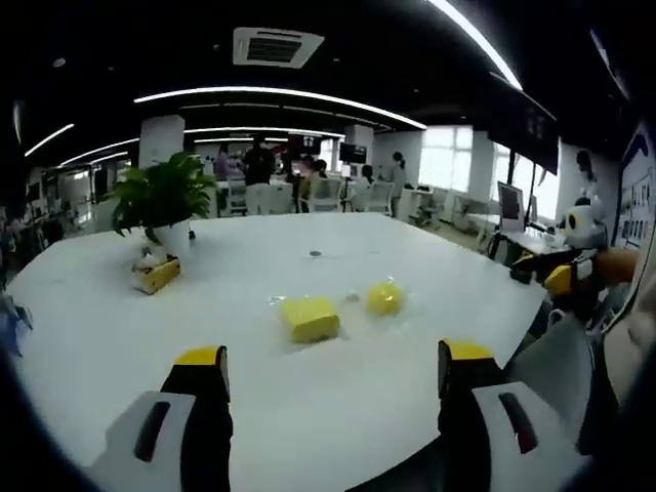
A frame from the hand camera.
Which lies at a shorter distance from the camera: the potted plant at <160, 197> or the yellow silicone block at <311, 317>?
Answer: The yellow silicone block
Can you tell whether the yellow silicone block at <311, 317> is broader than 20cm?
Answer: No
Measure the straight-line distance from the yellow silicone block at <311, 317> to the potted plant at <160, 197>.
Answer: 49.3cm
